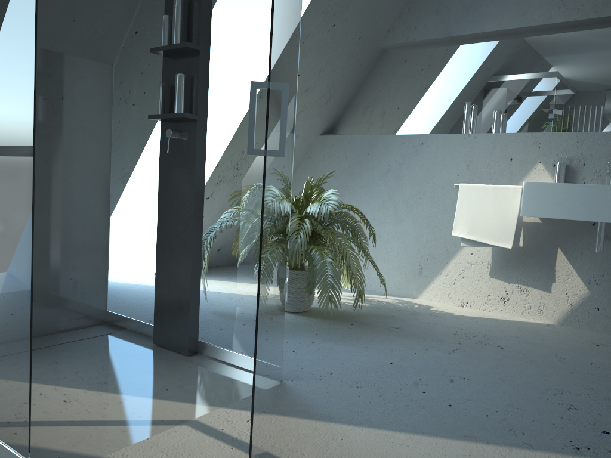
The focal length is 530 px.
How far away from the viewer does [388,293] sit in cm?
411

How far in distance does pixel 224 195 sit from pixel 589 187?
2006 millimetres

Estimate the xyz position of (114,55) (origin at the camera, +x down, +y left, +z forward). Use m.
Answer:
(-0.90, 0.98, 2.73)

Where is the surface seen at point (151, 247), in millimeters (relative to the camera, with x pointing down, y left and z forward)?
(90, 764, 2621)

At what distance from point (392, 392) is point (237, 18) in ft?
5.46

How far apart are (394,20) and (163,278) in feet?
8.95

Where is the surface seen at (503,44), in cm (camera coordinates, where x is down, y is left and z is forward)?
(-128, -137, 365)

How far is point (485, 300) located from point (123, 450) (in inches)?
109

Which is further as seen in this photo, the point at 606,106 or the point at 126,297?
the point at 606,106

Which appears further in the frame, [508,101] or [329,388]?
[508,101]

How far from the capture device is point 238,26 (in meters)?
2.22

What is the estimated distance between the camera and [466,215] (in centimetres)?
352

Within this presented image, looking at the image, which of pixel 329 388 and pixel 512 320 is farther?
pixel 512 320

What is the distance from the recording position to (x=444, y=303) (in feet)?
12.6

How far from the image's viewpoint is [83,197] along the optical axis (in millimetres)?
2702

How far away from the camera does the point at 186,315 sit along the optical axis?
7.83ft

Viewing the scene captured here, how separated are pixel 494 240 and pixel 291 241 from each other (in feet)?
4.55

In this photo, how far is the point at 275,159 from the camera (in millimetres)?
1283

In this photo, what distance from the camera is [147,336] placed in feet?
8.72

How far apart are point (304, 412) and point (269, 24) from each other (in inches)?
58.9

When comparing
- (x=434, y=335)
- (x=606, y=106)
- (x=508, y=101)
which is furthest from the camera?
(x=508, y=101)

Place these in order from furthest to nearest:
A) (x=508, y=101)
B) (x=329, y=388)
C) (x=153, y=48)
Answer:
(x=508, y=101) → (x=153, y=48) → (x=329, y=388)

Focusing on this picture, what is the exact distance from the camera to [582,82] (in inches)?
133
